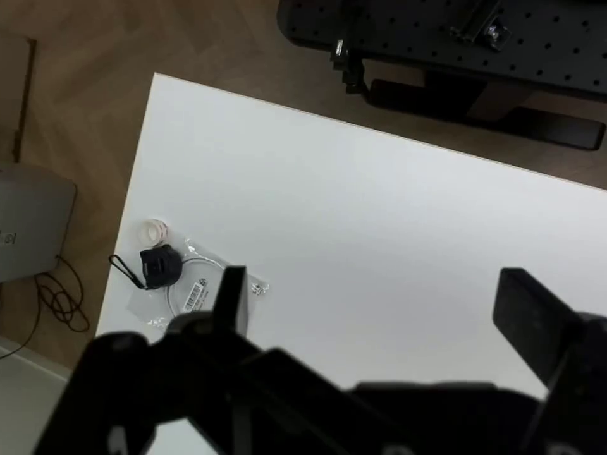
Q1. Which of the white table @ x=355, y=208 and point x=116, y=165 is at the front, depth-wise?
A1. The white table @ x=355, y=208.

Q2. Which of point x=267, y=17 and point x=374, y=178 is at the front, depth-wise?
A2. Point x=374, y=178.

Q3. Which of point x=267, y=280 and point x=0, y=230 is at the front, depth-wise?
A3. Point x=267, y=280.

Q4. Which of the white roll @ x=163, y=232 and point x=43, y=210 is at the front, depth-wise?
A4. The white roll @ x=163, y=232.

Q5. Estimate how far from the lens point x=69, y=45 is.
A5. About 1.66 metres.

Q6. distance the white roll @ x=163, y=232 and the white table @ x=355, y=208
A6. About 0.31 metres.

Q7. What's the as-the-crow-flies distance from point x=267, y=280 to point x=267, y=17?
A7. About 1.08 metres.

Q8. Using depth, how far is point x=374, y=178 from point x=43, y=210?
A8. About 1.35 metres.

